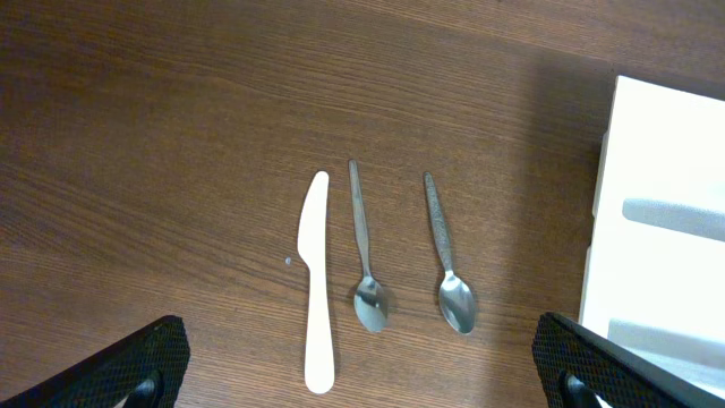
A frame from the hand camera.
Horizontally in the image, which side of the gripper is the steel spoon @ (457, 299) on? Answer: right
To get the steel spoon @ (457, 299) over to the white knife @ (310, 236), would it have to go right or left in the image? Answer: left
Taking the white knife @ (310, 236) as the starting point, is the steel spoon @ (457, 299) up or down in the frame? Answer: down
